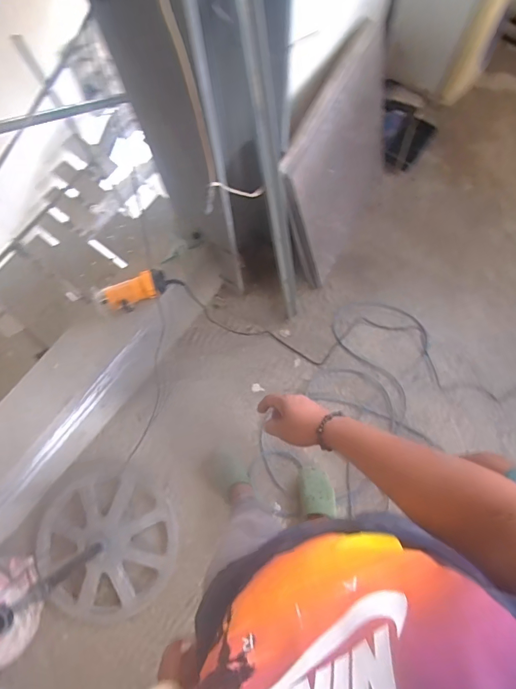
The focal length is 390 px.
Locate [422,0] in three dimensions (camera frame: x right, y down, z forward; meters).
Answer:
(0.473, -0.987, 1.130)

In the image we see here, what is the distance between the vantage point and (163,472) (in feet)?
4.788

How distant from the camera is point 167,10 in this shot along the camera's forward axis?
1.375 feet

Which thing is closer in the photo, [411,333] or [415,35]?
[415,35]

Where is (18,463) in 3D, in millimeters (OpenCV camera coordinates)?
(-701, 348, 1151)

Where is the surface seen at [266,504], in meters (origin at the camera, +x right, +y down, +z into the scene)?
(0.030, 0.572, 1.411)

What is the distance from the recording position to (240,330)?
5.153 ft

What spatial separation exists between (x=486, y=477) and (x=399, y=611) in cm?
17.0

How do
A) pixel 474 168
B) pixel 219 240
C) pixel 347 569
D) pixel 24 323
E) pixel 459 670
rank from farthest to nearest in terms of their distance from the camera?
pixel 24 323 > pixel 474 168 > pixel 219 240 > pixel 347 569 > pixel 459 670

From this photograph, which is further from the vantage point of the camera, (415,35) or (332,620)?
(415,35)

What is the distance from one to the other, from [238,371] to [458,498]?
3.853ft

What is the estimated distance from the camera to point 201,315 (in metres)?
1.533

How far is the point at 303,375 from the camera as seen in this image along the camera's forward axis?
59.87 inches

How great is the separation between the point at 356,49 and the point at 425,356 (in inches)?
41.33

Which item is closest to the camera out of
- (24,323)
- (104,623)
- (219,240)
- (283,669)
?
(283,669)

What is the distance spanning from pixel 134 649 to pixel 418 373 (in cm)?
139.6

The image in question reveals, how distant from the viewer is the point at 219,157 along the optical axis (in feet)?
2.706

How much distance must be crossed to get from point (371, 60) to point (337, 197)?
0.388 metres

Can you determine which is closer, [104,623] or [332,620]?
[332,620]

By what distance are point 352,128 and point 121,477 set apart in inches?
56.72

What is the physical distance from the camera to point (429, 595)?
27.7 centimetres

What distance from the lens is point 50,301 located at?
2.060 meters

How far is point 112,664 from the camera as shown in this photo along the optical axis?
131.2cm
